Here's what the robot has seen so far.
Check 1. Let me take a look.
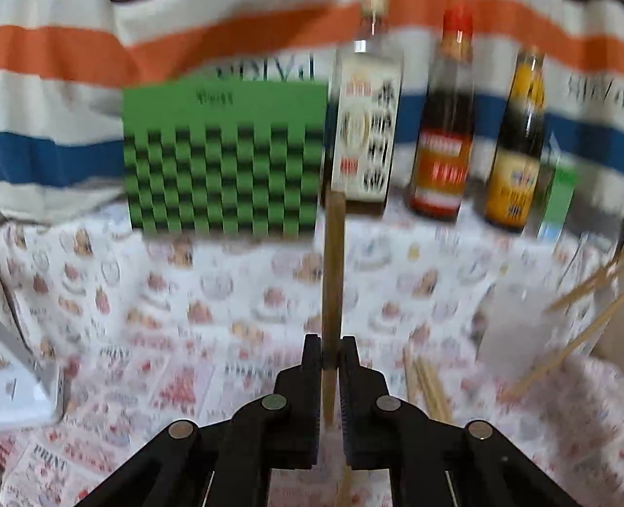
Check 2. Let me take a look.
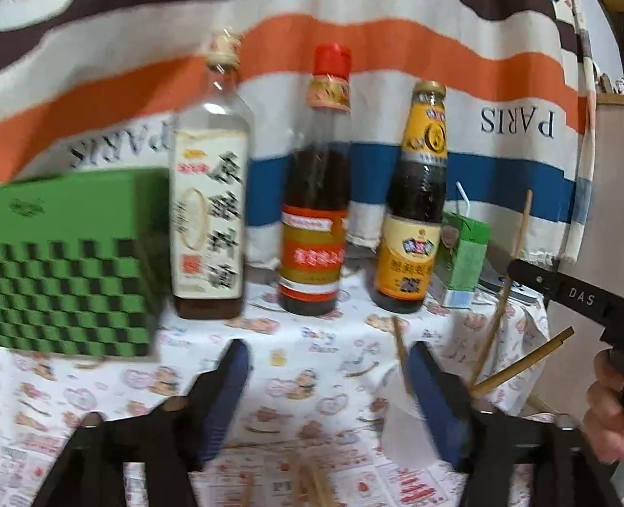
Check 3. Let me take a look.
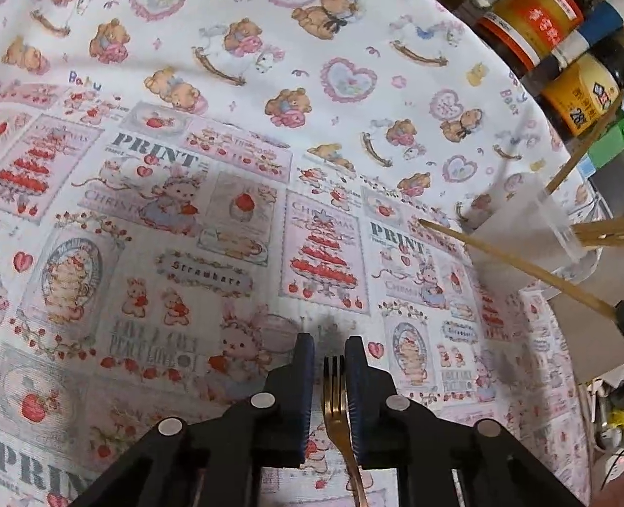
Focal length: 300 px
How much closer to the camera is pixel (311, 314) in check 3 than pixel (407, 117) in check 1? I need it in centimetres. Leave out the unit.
15.8
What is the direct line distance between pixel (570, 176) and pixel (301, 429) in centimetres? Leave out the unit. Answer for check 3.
35.0
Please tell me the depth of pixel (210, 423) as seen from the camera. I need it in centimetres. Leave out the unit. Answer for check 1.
22.7
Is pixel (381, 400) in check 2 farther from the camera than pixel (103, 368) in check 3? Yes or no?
yes
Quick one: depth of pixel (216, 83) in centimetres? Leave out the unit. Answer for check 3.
16.5
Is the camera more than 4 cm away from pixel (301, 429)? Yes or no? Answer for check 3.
yes
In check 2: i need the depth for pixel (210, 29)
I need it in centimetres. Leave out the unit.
24.7
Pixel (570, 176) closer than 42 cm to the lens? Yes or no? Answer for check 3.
yes
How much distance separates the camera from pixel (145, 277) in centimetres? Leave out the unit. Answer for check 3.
11.1
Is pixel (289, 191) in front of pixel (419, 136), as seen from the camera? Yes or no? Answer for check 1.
yes
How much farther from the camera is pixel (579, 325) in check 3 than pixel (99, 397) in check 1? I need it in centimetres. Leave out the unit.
12.1
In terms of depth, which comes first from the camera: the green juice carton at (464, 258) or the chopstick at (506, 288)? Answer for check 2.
chopstick
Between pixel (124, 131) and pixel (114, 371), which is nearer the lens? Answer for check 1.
pixel (124, 131)
